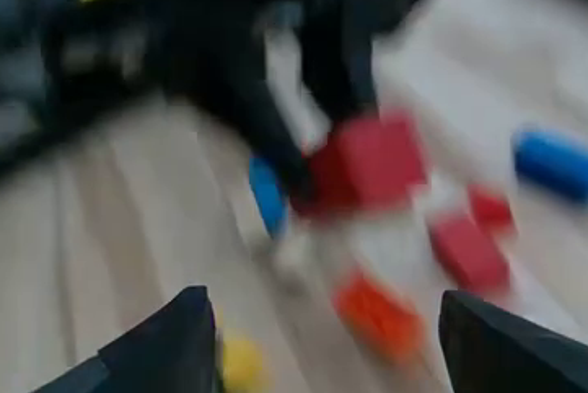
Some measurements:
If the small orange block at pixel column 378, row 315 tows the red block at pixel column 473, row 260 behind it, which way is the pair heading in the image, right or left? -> left
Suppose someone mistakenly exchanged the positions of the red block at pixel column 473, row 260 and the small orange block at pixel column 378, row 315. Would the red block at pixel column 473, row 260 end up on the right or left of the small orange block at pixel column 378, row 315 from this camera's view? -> left
